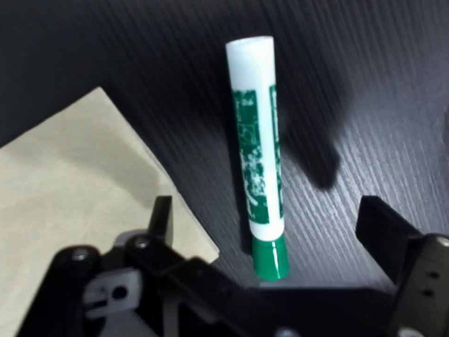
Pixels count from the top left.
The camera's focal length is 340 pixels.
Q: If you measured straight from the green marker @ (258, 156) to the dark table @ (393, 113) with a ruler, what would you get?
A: 2.8 in.
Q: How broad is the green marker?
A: 0.7 in.
